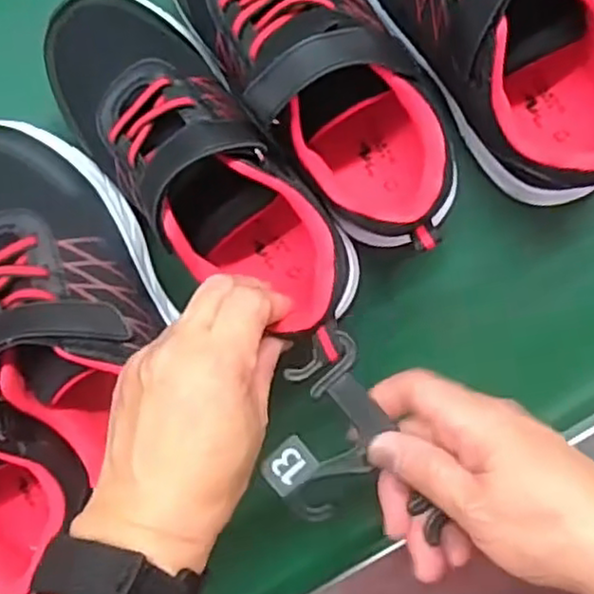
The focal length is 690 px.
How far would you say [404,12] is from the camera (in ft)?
1.12

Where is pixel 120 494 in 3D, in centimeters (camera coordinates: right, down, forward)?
(-7.0, 7.9, 27.5)

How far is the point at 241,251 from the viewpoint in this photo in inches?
14.58

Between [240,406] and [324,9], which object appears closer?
[240,406]

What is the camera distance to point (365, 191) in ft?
1.20

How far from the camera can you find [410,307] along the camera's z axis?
1.278ft

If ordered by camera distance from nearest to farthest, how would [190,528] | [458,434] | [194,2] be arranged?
1. [190,528]
2. [458,434]
3. [194,2]

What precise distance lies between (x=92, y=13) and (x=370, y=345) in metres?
0.23

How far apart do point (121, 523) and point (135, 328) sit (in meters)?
0.10

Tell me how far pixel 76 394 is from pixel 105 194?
107mm

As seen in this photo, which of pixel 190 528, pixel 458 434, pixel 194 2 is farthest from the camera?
pixel 194 2

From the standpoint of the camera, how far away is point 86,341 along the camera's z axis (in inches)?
12.86

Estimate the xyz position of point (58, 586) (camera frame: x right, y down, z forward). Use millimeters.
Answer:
(-89, 108, 258)

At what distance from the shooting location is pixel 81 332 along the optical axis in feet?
1.07

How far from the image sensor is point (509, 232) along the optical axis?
1.250ft

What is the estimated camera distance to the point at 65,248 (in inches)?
13.46

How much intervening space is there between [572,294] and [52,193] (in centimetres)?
27.9

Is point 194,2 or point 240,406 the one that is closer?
point 240,406

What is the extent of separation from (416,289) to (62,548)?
0.22m

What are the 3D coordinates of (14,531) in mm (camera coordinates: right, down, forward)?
(-163, 135, 397)

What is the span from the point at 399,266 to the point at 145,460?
18.3cm

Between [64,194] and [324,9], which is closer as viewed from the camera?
[324,9]

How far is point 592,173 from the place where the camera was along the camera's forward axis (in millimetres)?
308
